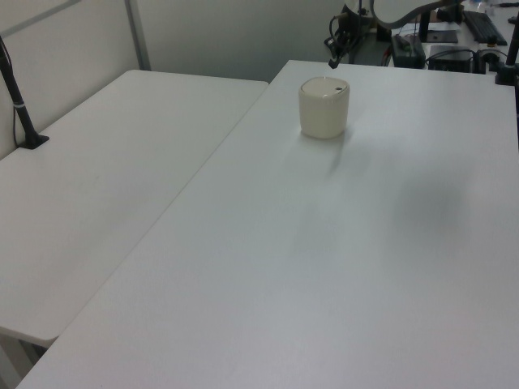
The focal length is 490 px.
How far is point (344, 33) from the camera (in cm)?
118.6
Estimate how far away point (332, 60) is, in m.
1.277
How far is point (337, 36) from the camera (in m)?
1.196
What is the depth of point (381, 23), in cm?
101.4
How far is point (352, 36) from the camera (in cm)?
121.4
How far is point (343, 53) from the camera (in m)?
1.258
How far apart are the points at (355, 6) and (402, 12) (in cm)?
17.0
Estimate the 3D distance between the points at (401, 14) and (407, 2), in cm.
2.6
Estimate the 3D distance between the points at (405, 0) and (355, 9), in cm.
18.0
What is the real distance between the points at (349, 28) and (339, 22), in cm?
3.3
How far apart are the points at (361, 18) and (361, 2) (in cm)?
5.0
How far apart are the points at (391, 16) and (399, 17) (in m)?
0.016
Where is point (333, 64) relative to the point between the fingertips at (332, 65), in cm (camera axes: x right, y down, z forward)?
0.0, 0.2, -1.7
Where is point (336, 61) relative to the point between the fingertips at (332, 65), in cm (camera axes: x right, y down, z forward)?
0.7, -0.2, -2.5
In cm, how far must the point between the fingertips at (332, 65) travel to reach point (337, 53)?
5.5
